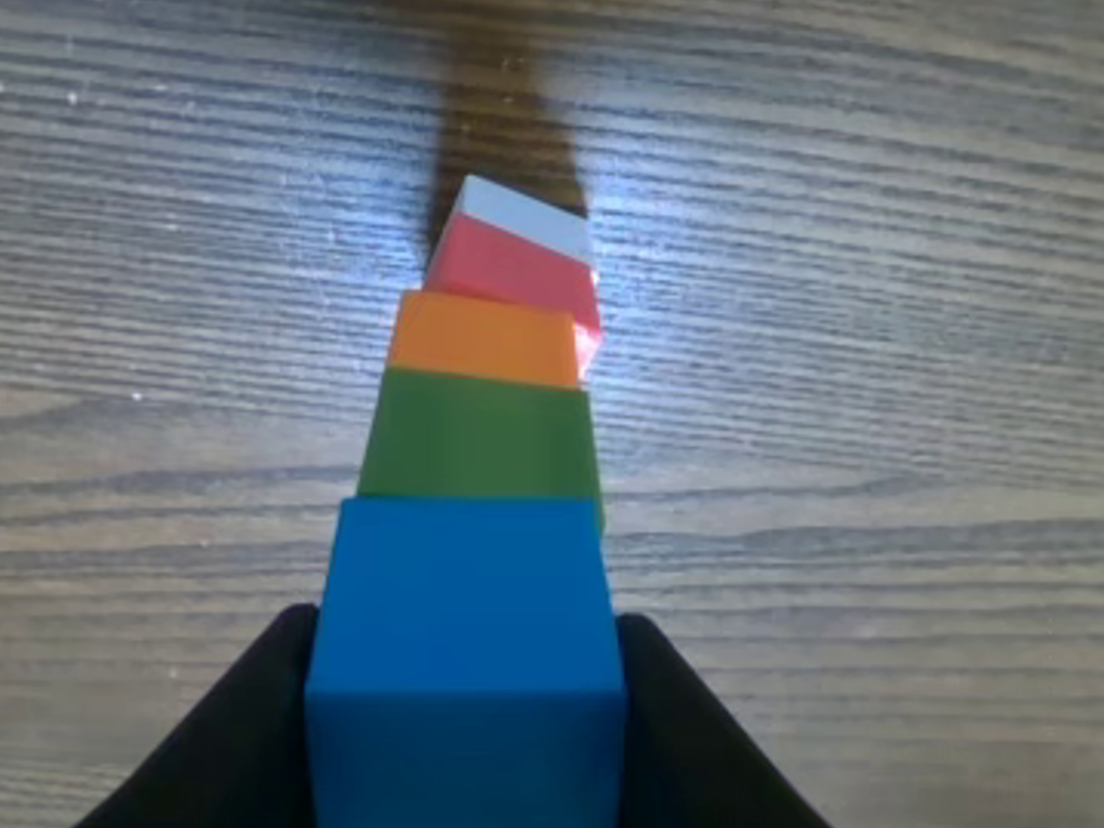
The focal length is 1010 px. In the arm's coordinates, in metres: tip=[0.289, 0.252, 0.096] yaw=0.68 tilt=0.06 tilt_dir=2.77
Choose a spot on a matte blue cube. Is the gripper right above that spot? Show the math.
Matte blue cube: pixel (462, 666)
Spot straight below the gripper: (474, 661)
Gap right in the picture: about -0.001 m
Gap up in the picture: about 0.013 m
Picture right, in the arm's axes = (cos(yaw), sin(yaw)) = (cos(0.68), sin(0.68)) = (0.778, 0.629)
Picture up, in the arm's axes = (-sin(yaw), cos(yaw)) = (-0.629, 0.778)
Move = gap right * picture right + gap up * picture up = -0.001 * (0.778, 0.629) + 0.013 * (-0.629, 0.778) = (-0.009, 0.009) m
Goal = tip + move = (0.289, 0.252) + (-0.009, 0.009) = (0.280, 0.261) m
Length of the move = sqrt((-0.009)^2 + 0.009^2) = 0.013 m
Lined up (within 0.02 m)? 0.013 < 0.02, so yes
